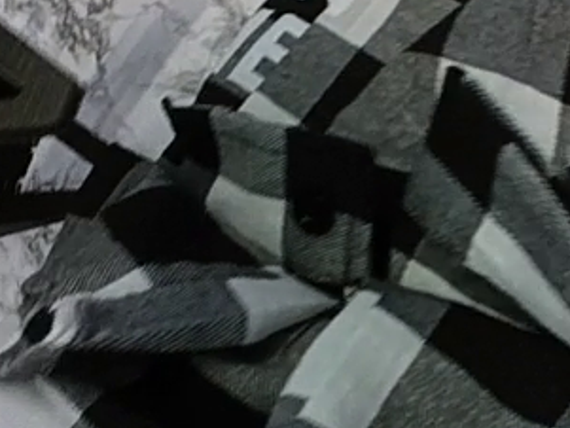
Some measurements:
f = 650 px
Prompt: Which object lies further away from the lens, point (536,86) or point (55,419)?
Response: point (536,86)

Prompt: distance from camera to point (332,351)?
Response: 148mm

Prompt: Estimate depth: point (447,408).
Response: 140mm

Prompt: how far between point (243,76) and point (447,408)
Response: 158mm

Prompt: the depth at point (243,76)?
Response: 252mm

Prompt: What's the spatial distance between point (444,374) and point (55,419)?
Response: 90mm

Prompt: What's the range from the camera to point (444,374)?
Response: 146mm

